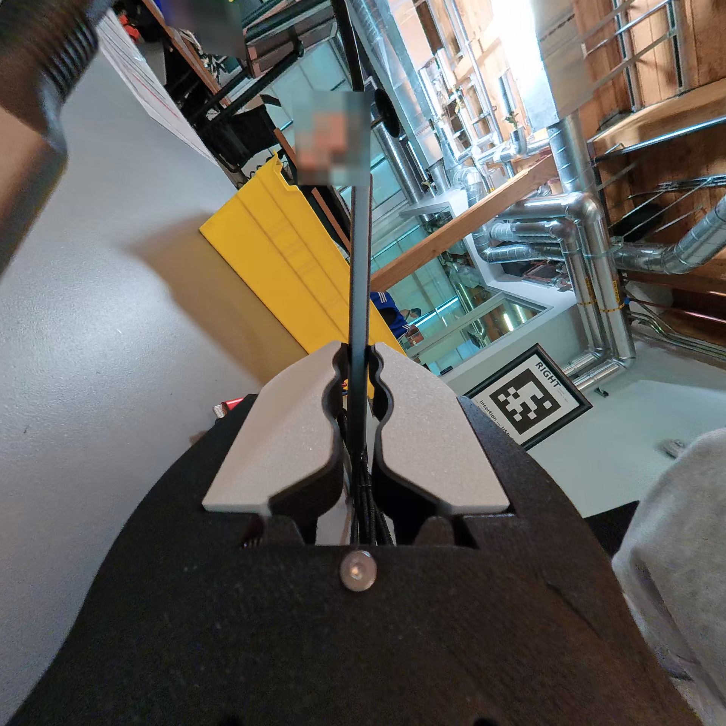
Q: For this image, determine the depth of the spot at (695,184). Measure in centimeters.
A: 233.9
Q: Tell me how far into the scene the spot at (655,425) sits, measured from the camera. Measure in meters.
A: 2.405
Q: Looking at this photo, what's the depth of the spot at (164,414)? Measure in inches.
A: 5.2
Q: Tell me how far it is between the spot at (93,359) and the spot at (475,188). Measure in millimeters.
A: 4410
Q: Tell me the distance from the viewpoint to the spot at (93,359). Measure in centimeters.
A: 11.8
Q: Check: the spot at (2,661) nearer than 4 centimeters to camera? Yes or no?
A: no
